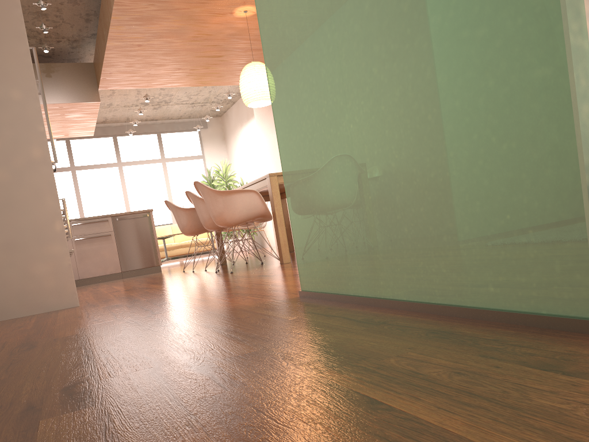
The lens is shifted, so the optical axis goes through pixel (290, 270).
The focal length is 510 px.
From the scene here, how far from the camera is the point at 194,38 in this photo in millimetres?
6239

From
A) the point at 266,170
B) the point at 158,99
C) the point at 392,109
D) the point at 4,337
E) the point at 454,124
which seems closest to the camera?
the point at 454,124

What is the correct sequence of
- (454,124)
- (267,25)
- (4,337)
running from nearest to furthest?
1. (454,124)
2. (267,25)
3. (4,337)

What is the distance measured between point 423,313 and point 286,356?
444 millimetres

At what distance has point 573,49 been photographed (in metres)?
3.96

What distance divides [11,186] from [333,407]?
3311 mm

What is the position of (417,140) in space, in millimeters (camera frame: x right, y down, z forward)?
(328, -337, 1315)

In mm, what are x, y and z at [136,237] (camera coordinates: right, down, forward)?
(-2152, -458, 7060)

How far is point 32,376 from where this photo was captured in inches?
55.1

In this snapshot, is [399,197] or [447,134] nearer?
[447,134]

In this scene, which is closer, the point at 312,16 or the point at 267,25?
the point at 312,16

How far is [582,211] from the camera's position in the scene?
94 cm

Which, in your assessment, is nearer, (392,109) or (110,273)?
(392,109)

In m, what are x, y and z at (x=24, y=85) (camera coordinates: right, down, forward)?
(-1.78, -1.24, 3.40)

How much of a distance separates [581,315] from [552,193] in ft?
0.79

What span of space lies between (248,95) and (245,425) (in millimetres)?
5328

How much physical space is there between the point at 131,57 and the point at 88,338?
5.61 m

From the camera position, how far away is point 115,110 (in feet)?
35.4

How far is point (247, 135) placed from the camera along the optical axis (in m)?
11.4

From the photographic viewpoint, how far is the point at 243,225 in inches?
222

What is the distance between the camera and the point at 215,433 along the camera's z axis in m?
0.77

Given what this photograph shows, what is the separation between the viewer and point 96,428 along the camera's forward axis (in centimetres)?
88

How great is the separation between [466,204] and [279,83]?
1079 mm
